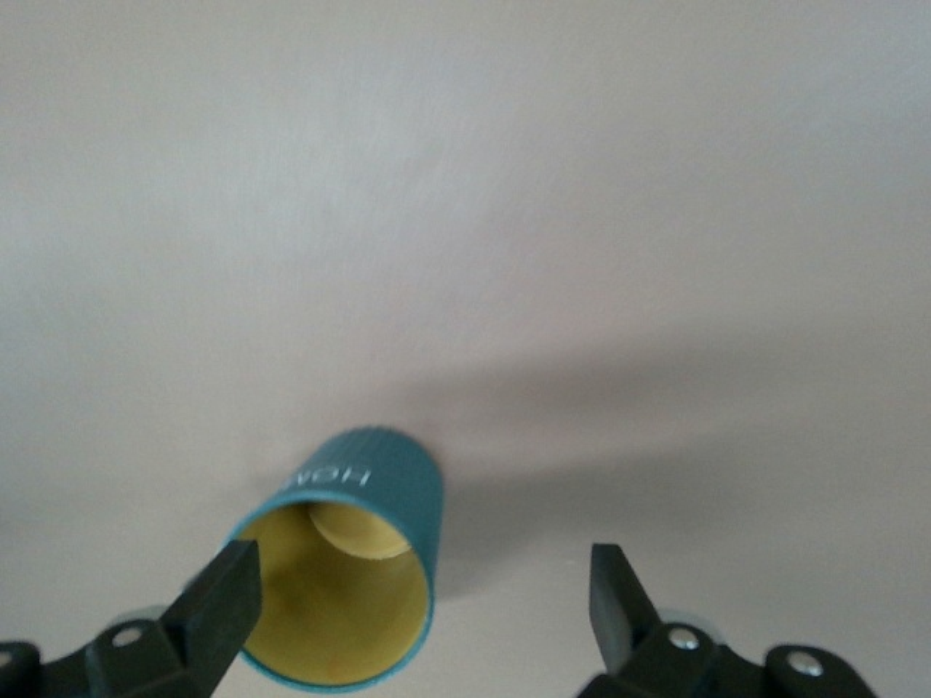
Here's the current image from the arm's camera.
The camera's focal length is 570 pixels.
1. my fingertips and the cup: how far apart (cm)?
14.5
